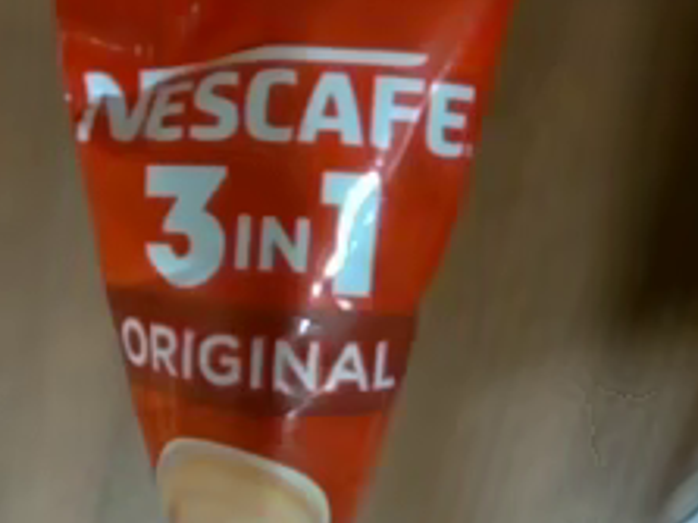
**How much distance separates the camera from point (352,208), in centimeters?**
7.1 cm

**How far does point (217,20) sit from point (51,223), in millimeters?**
73 mm

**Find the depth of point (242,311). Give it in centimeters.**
7.1 cm

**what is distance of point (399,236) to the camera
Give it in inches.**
2.9 in

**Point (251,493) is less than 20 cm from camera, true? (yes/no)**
yes

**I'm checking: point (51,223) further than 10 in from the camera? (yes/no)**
no

